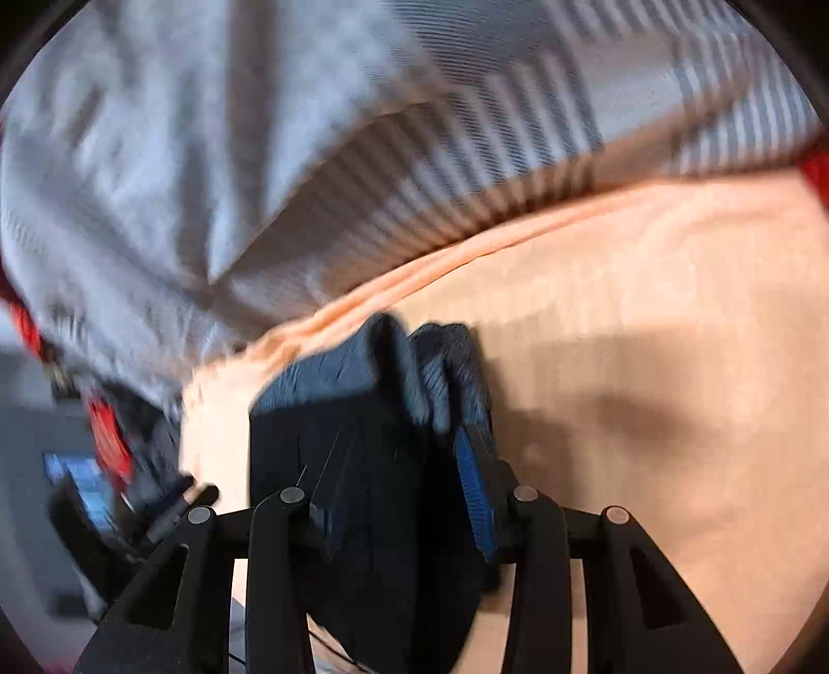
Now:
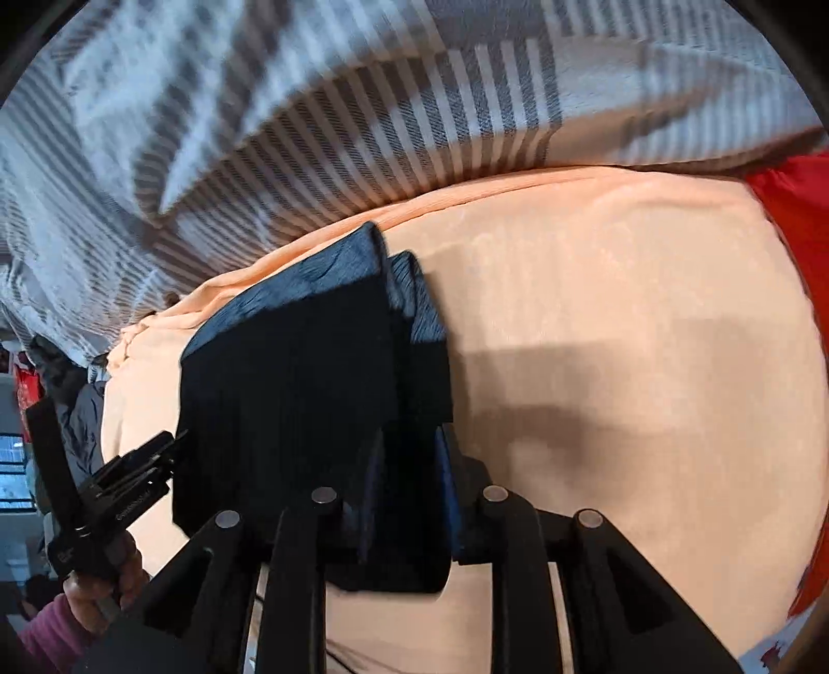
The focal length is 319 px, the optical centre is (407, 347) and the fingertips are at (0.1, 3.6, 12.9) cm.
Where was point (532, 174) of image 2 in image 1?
[582, 203]
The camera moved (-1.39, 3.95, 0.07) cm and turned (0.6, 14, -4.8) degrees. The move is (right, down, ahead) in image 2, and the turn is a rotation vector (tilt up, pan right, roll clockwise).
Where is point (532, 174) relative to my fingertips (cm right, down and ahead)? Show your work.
In image 1: (582, 203)
Lens distortion: too large to triangulate
Depth by eye ≈ 18.7 cm
Right of the camera ≈ 8.7 cm
Down from the camera ≈ -12.1 cm
From the fingertips = (right, down, depth) − fingertips = (8.7, -12.1, 18.7) − (0.1, 3.6, 12.9) = (8.6, -15.7, 5.8) cm
Is that point where the fingertips would close? no
